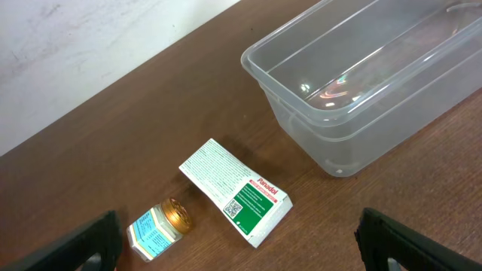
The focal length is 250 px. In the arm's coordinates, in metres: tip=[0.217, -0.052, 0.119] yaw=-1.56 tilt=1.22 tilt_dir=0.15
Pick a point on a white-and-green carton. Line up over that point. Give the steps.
White-and-green carton: pixel (253, 203)
Where the gripper would land: below the image
Gap right in the image: about -0.026 m
Gap up in the image: about 0.060 m
Image right, in the arm's axes = (cos(yaw), sin(yaw)) = (cos(-1.56), sin(-1.56)) = (0.011, -1.000)
Image up, in the arm's axes = (-sin(yaw), cos(yaw)) = (1.000, 0.011)
Move = gap right * image right + gap up * image up = -0.026 * (0.011, -1.000) + 0.060 * (1.000, 0.011) = (0.060, 0.027) m
New position = tip + move = (0.217, -0.052) + (0.060, 0.027) = (0.277, -0.025) m
Length of the move = sqrt(0.060^2 + 0.027^2) = 0.066 m
Already lined up (within 0.02 m)? 0.066 >= 0.02, so no
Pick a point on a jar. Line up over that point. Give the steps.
Jar: pixel (163, 225)
Where the gripper would land: below the image
Gap right in the image: about -0.111 m
Gap up in the image: about 0.049 m
Image right, in the arm's axes = (cos(yaw), sin(yaw)) = (cos(-1.56), sin(-1.56)) = (0.011, -1.000)
Image up, in the arm's axes = (-sin(yaw), cos(yaw)) = (1.000, 0.011)
Move = gap right * image right + gap up * image up = -0.111 * (0.011, -1.000) + 0.049 * (1.000, 0.011) = (0.048, 0.112) m
New position = tip + move = (0.217, -0.052) + (0.048, 0.112) = (0.265, 0.060) m
Length of the move = sqrt(0.048^2 + 0.112^2) = 0.122 m
Already lined up (within 0.02 m)? 0.122 >= 0.02, so no
